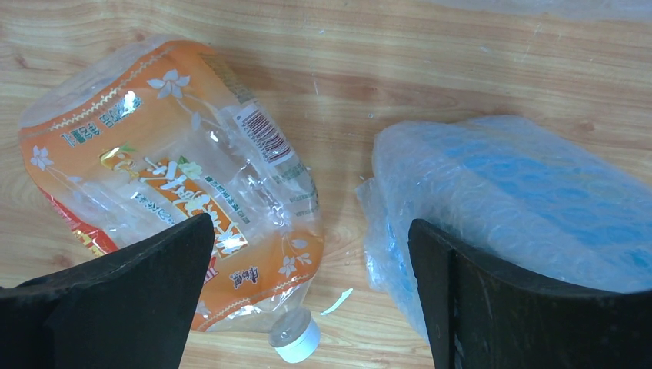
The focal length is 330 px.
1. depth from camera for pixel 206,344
26.5 cm
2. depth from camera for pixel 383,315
25.0 cm
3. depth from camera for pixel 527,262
9.4 cm
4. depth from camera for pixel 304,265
17.8 cm
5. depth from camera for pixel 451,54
19.1 cm
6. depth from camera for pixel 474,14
18.4 cm
